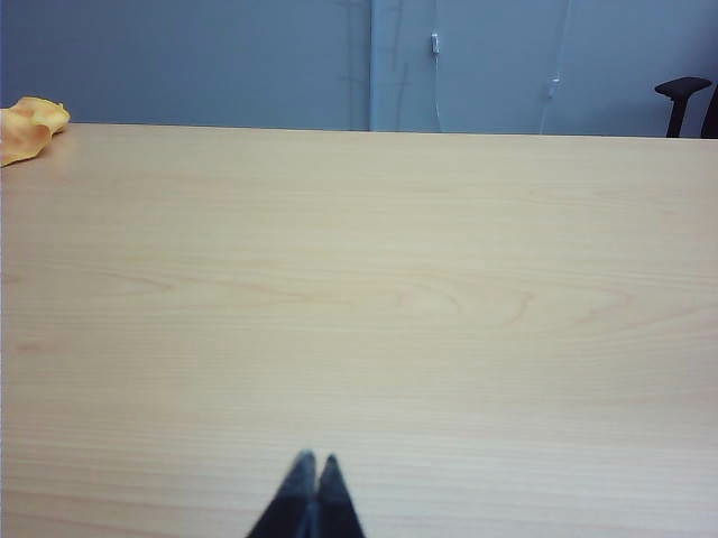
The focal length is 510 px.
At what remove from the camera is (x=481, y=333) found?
0.342 metres

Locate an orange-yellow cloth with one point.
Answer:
(28, 124)

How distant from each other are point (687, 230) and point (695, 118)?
5.538ft

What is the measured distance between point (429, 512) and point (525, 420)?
79 mm

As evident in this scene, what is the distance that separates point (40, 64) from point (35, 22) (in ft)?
0.441

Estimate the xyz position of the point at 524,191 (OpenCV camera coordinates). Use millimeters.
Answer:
(164, -84, 537)

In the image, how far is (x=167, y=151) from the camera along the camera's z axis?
0.623 m

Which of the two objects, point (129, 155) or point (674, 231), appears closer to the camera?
point (674, 231)

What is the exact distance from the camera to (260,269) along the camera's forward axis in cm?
40.5

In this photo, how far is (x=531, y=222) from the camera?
0.477 meters

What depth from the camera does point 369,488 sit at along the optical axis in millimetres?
246

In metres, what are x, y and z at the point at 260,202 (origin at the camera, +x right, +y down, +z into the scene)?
(-0.108, -0.068, 0.509)

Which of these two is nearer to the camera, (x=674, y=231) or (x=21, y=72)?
(x=674, y=231)

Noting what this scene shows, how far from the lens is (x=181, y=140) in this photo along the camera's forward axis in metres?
0.656

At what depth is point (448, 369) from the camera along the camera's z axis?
313mm

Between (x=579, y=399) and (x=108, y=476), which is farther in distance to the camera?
(x=579, y=399)

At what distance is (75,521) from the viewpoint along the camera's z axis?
23.0 centimetres

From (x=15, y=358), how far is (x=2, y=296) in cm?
7.9
